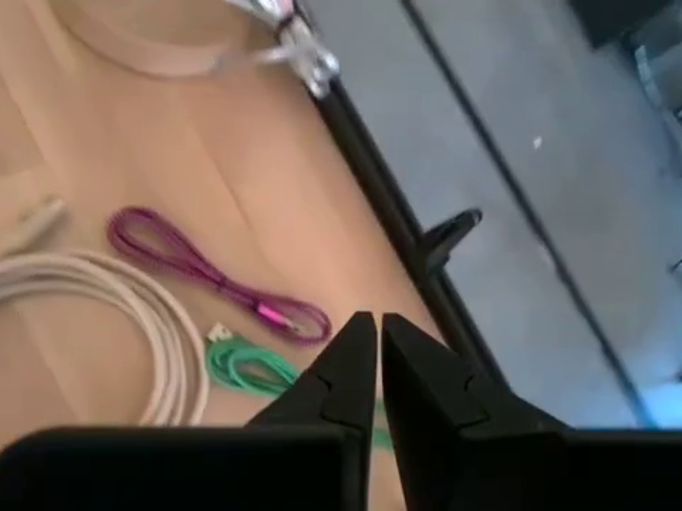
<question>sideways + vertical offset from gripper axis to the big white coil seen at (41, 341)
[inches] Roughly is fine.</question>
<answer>Go 7 inches left and 3 inches down.</answer>
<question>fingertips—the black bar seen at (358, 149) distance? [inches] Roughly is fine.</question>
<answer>The gap is 11 inches.</answer>
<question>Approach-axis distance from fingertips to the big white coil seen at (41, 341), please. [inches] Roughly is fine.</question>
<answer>About 5 inches.</answer>
